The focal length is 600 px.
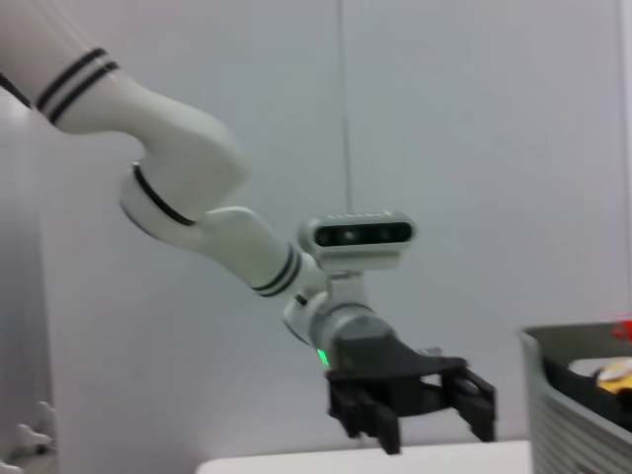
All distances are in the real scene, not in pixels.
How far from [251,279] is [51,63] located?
235mm

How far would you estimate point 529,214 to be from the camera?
2.738 feet

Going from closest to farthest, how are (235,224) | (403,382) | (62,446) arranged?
(403,382), (235,224), (62,446)

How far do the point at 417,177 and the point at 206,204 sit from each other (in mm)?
416

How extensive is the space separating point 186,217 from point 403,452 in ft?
1.593

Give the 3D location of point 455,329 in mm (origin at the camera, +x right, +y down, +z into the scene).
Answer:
(183, 125, 824)

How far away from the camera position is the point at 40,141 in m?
0.759

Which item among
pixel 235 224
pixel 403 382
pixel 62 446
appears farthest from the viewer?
pixel 62 446

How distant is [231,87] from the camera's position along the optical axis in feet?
2.583

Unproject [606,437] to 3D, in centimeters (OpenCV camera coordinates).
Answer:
(19.7, 13.9, 41.9)

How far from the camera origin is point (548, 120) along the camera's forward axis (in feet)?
2.741

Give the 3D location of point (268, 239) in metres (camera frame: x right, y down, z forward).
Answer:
(-0.048, 0.001, 0.528)

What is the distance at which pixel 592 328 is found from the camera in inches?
24.44

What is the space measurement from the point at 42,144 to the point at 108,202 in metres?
0.107

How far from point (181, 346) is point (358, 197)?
0.304 m

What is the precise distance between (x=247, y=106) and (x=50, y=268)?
324 mm

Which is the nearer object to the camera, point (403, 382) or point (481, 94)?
point (403, 382)

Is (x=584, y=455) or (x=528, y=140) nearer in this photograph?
(x=584, y=455)

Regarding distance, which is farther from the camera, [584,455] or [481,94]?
[481,94]

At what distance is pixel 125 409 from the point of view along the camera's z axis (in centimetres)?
76.6

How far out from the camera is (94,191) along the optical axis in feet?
2.509

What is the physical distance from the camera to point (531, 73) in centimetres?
83.2

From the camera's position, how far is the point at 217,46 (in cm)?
78.4
